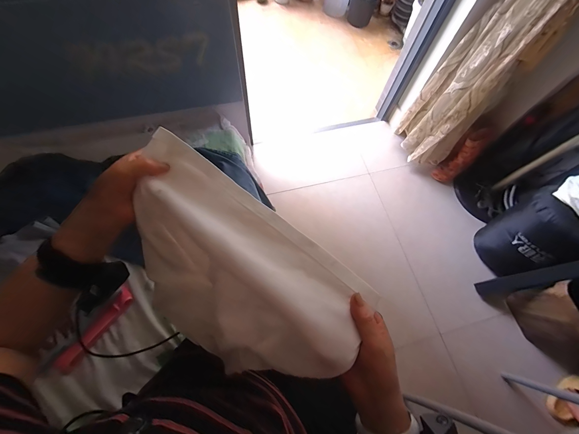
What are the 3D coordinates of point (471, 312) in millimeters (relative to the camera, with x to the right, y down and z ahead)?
(797, 420, 1113)

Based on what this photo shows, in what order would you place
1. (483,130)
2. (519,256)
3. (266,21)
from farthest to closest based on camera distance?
1. (266,21)
2. (483,130)
3. (519,256)

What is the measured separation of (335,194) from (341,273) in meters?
1.000

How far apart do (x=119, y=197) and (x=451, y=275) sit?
1304mm

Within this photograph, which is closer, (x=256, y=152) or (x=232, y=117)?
(x=232, y=117)

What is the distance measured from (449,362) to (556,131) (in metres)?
0.958

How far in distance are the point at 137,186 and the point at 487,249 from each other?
1.345 m

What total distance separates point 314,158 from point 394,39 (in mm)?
1262

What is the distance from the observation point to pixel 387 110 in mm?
1441

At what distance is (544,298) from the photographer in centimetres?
94.3

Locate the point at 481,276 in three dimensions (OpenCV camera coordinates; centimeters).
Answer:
(83.9, 26.1, 111.2)

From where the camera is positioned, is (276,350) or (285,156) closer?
(276,350)

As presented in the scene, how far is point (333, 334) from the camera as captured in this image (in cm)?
28.5

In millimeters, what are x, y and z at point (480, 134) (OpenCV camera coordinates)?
(858, -371, 1140)

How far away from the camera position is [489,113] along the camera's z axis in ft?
3.799

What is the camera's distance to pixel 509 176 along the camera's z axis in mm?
1178

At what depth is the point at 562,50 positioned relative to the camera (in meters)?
0.911

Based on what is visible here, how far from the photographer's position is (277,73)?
5.369 ft

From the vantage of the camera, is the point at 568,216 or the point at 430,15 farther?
the point at 430,15

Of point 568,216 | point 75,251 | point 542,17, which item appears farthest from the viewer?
point 568,216

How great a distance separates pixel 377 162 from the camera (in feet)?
4.485

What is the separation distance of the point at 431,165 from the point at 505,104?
36.8 cm

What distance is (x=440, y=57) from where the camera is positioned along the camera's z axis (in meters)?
1.047
